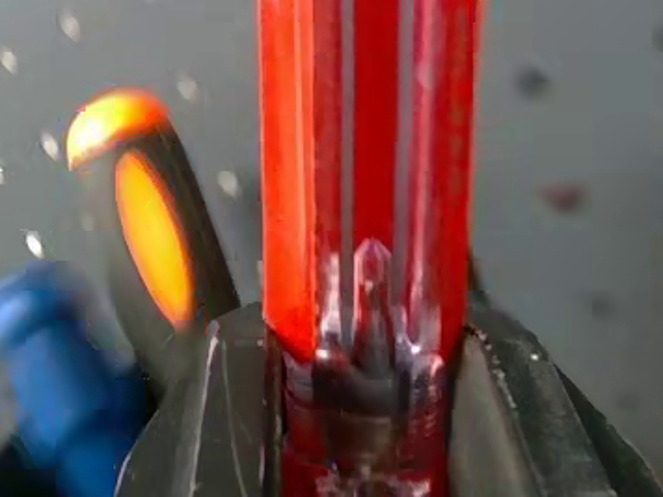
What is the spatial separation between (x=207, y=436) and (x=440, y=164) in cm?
3.5

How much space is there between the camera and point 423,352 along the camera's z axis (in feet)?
0.262

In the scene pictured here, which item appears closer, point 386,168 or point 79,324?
point 386,168

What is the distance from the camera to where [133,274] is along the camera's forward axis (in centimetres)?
12.7

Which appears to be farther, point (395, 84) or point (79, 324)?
point (79, 324)

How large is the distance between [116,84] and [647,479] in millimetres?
150

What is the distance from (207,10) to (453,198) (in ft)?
0.341

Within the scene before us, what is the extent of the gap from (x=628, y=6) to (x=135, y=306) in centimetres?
10.0

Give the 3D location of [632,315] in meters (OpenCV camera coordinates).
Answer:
(0.061, 0.014, 0.151)

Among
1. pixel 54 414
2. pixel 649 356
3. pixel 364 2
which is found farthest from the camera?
pixel 649 356

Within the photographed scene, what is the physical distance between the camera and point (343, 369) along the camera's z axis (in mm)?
80

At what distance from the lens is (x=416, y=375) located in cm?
8.0

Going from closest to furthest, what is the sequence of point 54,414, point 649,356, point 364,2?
point 364,2 → point 54,414 → point 649,356

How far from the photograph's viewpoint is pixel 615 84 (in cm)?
13.4

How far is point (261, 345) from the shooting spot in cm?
8.0

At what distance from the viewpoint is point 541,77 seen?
139 mm

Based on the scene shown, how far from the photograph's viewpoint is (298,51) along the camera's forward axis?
7.1 centimetres

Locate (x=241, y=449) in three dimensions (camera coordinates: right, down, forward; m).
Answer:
(-0.008, 0.018, 0.066)

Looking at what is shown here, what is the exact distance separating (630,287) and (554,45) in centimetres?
5.0

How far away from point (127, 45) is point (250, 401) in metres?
0.125

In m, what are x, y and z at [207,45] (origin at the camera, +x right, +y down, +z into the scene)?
(-0.028, -0.045, 0.163)

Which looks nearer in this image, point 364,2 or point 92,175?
point 364,2

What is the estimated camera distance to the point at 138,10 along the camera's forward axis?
166mm
